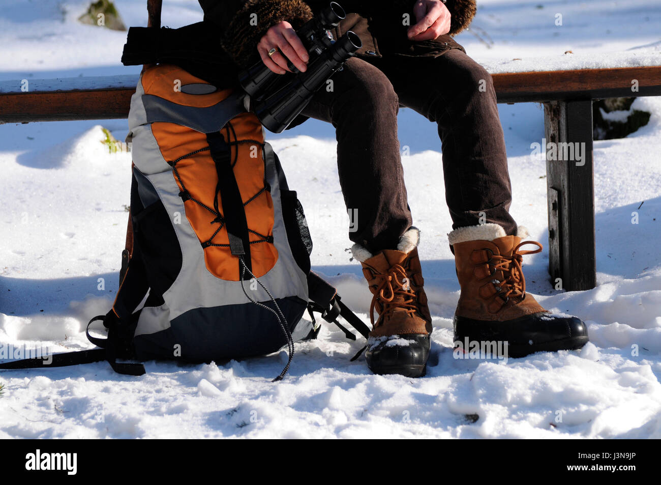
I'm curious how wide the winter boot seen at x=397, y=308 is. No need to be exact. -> roughly 0.1 m
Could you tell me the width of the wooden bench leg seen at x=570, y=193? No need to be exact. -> roughly 0.1 m
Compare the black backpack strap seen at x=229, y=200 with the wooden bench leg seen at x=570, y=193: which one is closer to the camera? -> the black backpack strap
